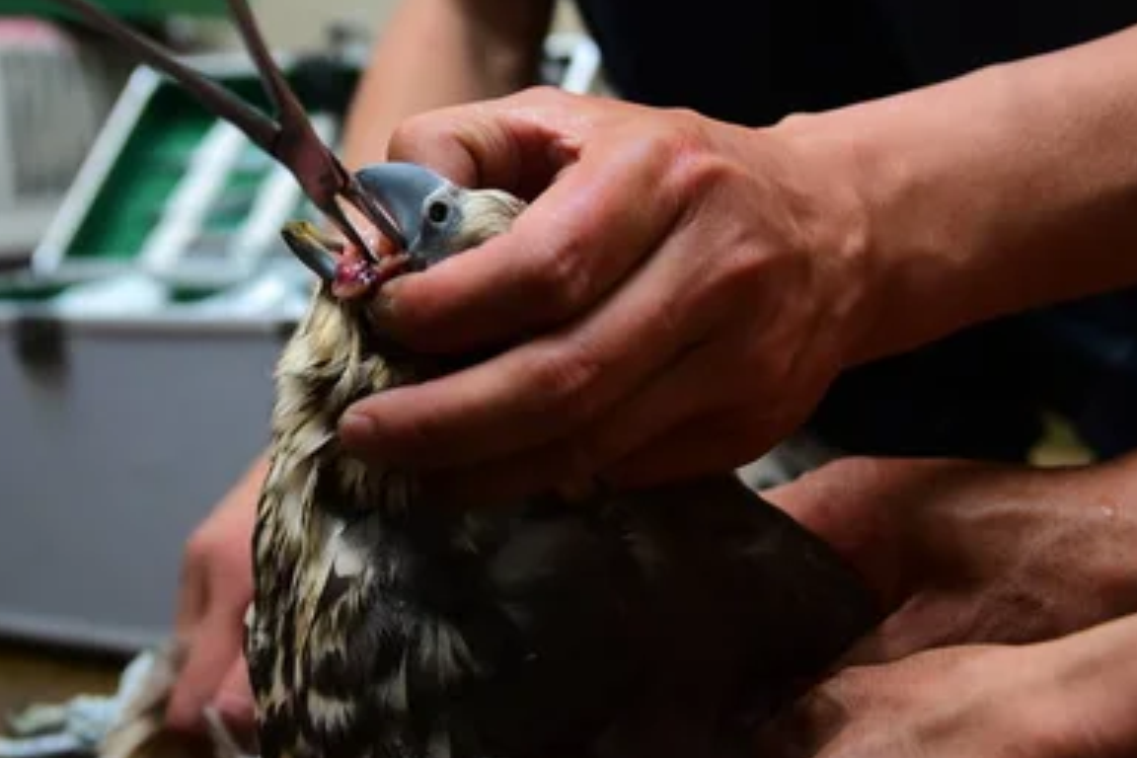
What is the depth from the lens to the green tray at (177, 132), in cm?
148.1
